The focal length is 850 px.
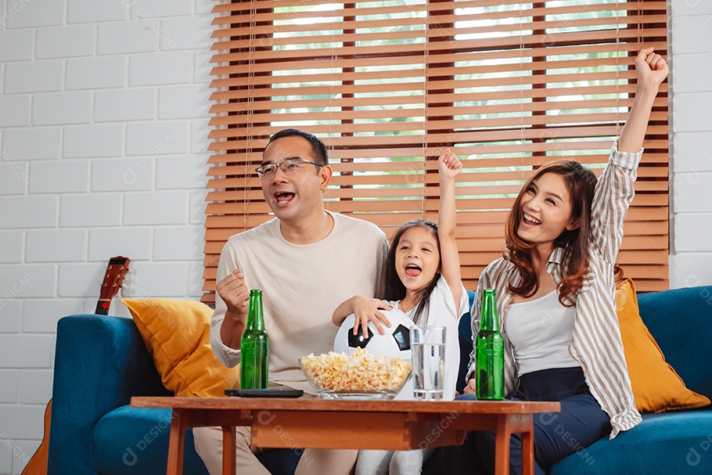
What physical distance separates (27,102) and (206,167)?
2.77 ft

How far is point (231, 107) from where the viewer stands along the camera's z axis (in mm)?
3243

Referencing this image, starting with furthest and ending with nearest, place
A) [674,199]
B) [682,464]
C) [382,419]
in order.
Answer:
[674,199] → [682,464] → [382,419]

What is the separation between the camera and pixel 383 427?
4.73 feet

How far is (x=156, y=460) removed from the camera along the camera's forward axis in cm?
221

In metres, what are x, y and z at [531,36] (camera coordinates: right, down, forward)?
(0.63, -0.73, 3.05)

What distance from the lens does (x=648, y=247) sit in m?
2.86

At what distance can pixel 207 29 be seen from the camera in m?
3.32

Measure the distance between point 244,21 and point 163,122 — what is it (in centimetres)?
50

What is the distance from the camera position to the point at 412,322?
1.96 m

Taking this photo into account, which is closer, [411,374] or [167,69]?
[411,374]

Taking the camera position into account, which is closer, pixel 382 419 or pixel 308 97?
pixel 382 419

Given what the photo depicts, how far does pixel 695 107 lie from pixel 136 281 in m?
2.13

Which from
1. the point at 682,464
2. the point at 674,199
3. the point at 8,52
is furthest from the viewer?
the point at 8,52

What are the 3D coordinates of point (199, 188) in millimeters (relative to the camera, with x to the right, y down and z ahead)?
(-598, -186, 3246)

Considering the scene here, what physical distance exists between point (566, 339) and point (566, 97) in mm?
1248

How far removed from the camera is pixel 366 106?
10.5 feet

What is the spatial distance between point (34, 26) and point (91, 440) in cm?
196

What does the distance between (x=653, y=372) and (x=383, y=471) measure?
87 cm

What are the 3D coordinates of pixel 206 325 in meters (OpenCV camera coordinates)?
(-0.47, 0.28, 2.65)

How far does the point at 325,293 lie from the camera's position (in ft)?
7.44

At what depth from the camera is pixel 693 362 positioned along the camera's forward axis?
2419mm

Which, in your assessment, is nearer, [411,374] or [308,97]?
[411,374]
